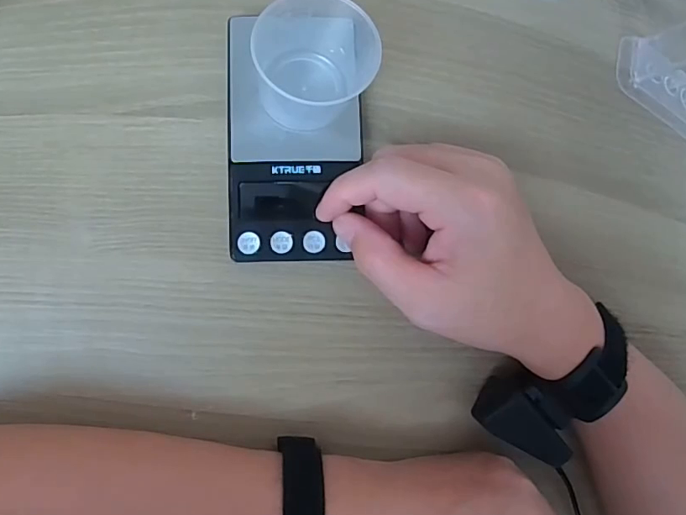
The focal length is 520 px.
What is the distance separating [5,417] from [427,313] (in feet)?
0.82

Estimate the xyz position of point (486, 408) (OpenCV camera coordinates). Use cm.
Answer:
(8.4, 8.4, 28.0)

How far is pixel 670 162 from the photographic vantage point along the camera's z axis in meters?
0.33

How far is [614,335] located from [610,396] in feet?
0.11

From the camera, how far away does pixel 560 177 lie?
0.31 meters

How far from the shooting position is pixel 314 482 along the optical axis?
0.778ft

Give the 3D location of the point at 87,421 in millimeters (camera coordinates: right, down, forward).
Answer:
(-148, 93, 263)

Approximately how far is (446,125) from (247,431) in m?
0.21

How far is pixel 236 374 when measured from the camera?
278 millimetres

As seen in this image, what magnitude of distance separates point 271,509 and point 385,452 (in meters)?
0.09

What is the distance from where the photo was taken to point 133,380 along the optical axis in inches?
10.52

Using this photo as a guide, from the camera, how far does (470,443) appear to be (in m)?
0.30

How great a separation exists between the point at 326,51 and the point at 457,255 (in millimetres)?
124

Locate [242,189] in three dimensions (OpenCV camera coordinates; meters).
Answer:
(-0.051, -0.036, 0.264)

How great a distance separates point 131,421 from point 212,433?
0.159 feet

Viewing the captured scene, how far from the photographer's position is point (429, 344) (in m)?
0.30

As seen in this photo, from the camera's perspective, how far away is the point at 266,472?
0.24m

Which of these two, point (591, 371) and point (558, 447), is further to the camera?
point (558, 447)

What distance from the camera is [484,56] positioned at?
0.30 m
